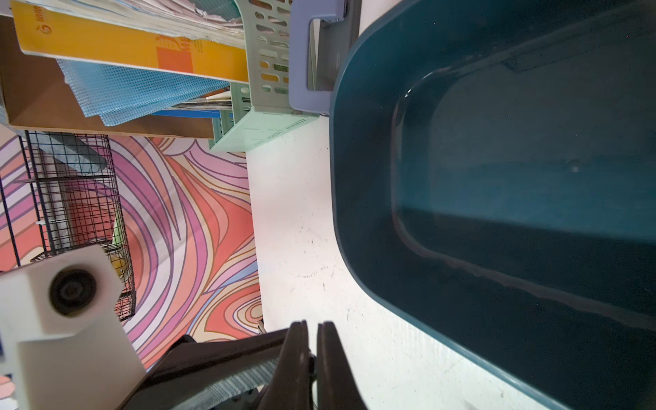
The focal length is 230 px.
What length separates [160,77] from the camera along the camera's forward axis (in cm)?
29.8

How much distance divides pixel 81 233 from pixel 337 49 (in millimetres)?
561

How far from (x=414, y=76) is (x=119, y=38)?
0.880 feet

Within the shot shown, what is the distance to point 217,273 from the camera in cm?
63.1

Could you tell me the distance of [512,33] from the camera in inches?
5.13

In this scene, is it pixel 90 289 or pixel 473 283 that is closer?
pixel 90 289

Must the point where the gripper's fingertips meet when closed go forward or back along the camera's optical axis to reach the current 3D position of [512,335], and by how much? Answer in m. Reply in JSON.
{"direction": "forward", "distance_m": 0.021}

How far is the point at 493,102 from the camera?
0.477 feet

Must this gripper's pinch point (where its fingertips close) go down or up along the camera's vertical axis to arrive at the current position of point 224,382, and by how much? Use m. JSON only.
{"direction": "down", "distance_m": 0.027}

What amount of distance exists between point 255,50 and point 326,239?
0.236 metres

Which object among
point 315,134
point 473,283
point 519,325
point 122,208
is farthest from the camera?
point 122,208

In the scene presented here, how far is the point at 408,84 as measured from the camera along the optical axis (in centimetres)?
18.9

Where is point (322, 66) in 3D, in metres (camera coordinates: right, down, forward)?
(0.007, -0.147, 0.262)

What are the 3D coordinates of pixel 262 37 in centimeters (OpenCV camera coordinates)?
(-6.2, -17.9, 26.4)

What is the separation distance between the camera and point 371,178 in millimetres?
204

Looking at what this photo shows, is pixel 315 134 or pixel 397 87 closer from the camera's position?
pixel 397 87

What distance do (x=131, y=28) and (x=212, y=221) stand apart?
45.8 centimetres

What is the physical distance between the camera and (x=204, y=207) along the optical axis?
604 millimetres

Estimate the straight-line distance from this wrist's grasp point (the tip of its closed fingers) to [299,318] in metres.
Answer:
0.379

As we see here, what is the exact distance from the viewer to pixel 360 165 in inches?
7.85

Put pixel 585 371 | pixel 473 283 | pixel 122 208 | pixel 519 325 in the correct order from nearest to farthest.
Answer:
pixel 585 371 < pixel 519 325 < pixel 473 283 < pixel 122 208

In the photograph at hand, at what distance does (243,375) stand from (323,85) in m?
0.263

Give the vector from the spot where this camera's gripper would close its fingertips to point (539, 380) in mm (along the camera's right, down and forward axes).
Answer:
(91, 17, -1)

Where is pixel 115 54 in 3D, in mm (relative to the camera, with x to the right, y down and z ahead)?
(-188, -132, 215)

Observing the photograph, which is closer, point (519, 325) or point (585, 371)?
point (585, 371)

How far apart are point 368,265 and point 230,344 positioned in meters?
0.108

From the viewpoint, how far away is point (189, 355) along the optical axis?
0.383 feet
